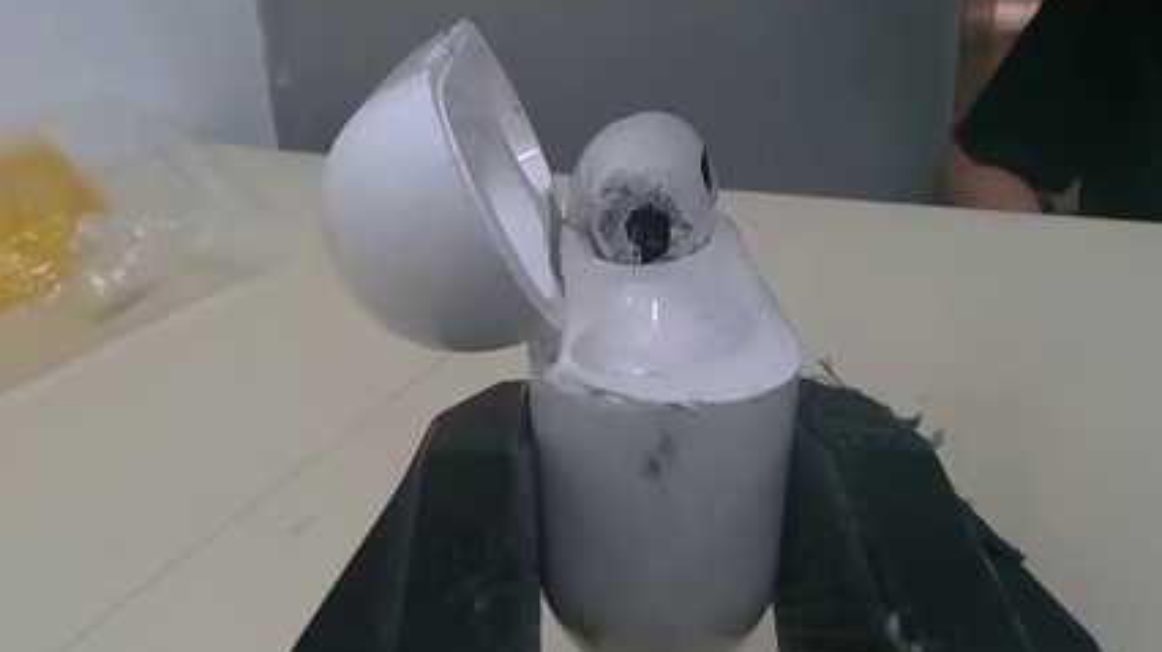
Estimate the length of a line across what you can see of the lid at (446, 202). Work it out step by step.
True size: about 1.8 cm
Edge pixels: (334, 251), (544, 161)
Size in pixels = sqrt((544 - 334)^2 + (251 - 161)^2) = 228 px
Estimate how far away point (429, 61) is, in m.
0.081
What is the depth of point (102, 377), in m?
0.437
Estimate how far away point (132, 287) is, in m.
0.515
